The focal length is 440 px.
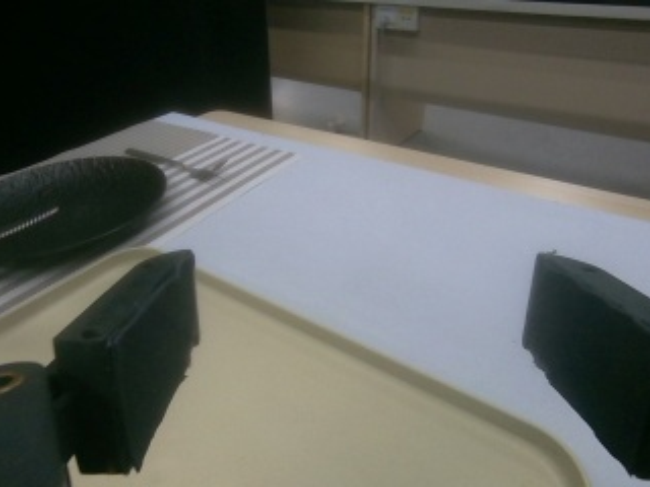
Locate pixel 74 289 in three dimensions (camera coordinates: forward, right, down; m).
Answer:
(0.358, -0.206, 0.038)

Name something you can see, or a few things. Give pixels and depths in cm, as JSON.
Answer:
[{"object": "plate", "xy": [51, 203], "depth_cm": 47.6}]

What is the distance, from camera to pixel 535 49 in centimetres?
140.0

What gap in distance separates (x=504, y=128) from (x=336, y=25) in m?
0.744

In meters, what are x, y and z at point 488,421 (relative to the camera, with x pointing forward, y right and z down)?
(0.253, 0.094, 0.102)

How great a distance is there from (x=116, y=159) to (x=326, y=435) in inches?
16.68

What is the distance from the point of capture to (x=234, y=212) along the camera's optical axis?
465mm

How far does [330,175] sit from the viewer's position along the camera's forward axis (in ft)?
1.725

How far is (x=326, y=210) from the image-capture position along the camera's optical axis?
1.519 feet

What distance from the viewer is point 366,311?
0.338 metres

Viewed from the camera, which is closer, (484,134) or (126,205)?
(126,205)

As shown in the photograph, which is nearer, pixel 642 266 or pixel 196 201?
pixel 642 266

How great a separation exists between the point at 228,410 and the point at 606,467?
0.689 ft

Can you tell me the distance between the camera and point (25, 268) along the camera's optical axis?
1.281 feet

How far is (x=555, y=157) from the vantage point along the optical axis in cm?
164.3

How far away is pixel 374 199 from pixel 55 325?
1.034 ft

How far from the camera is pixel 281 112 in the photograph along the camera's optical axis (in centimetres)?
202.2
